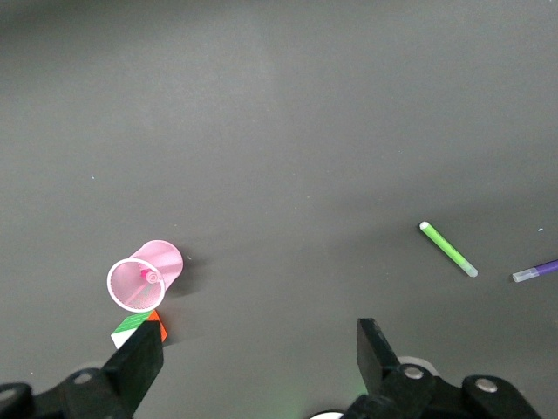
### How much distance lies between the surface at column 380, row 357 and the surface at column 521, row 158, point to point? Give it in millimetres. Just the number.
545

### How much distance lies between the surface at column 282, row 75 and the surface at column 35, row 230, point to point? Give it in millimetres. Just the number.
514

### How much distance lies between the surface at column 245, row 62 and the surface at column 371, row 17, point to point? Give it in millimetres. Just the number.
194

### Is the surface at column 245, row 62 in front of the surface at column 380, row 357, as seen from the camera? Yes or no?
no

### I want the one farther from the camera, the surface at column 35, row 230 or the surface at column 521, row 158.
surface at column 35, row 230

